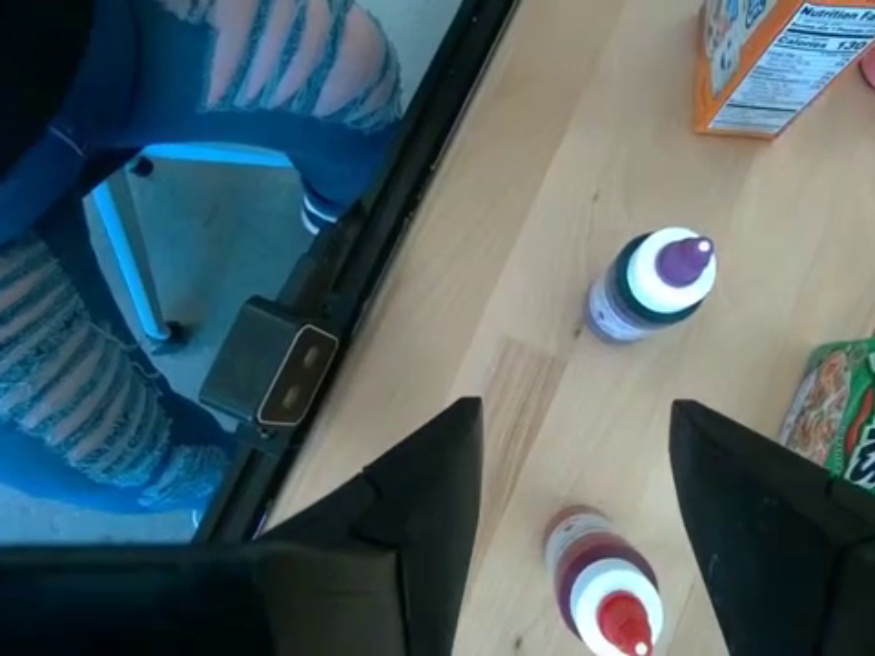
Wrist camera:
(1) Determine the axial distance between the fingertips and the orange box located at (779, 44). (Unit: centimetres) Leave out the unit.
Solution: 15.3
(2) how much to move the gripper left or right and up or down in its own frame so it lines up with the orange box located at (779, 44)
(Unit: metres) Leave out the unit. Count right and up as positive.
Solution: [0.085, 0.077]
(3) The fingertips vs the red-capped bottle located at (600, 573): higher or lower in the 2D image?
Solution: Higher.
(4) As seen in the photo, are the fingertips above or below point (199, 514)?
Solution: Above.
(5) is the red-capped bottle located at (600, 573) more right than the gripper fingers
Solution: Yes.
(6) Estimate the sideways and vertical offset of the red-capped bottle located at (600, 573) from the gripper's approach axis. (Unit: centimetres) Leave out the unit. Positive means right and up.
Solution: [1.2, -8.3]
